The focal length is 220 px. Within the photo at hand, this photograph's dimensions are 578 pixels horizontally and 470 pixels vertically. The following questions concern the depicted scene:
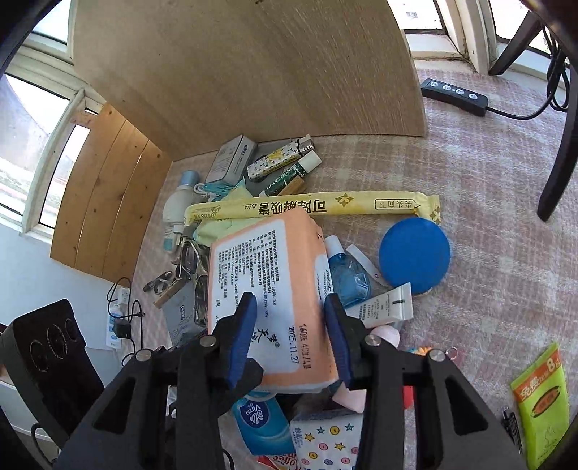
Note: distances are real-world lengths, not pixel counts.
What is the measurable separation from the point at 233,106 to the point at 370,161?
16.8cm

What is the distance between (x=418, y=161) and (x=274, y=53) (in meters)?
0.147

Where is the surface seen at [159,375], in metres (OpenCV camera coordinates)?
(-0.049, 0.050, 0.061)

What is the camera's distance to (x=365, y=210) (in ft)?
0.497

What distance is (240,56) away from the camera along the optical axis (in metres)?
0.146

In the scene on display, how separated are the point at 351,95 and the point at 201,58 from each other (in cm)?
15.8

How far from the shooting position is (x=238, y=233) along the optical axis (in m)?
0.159

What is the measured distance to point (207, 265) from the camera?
221 mm

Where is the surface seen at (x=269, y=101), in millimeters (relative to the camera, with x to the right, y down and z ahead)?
(-20, -141, 192)

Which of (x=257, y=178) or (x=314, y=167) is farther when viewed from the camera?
(x=257, y=178)

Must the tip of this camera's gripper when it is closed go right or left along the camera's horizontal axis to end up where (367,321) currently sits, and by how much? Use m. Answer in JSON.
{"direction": "right", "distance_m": 0.047}

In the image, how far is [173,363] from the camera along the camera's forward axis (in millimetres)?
68

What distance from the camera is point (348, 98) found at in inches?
6.03

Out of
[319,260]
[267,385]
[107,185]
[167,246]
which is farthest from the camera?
[107,185]

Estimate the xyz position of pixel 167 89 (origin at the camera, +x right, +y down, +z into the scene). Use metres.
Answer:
(-0.172, -0.213, 0.223)

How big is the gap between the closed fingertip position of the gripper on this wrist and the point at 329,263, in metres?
0.046

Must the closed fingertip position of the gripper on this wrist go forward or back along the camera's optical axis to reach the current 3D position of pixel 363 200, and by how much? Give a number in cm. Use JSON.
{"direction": "forward", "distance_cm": 2.2}

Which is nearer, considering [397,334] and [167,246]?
[397,334]

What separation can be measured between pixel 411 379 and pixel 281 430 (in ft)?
0.437

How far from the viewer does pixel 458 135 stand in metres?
0.129

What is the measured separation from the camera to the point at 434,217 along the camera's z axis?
0.429 feet

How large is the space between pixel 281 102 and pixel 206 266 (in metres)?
0.183

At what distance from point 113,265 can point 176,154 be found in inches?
12.76

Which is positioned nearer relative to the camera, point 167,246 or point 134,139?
point 167,246

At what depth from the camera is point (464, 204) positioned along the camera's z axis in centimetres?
12.0

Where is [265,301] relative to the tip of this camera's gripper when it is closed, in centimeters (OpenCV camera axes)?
(-1.5, -0.2, -0.5)

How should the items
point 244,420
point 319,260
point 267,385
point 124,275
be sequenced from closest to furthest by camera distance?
1. point 267,385
2. point 319,260
3. point 244,420
4. point 124,275
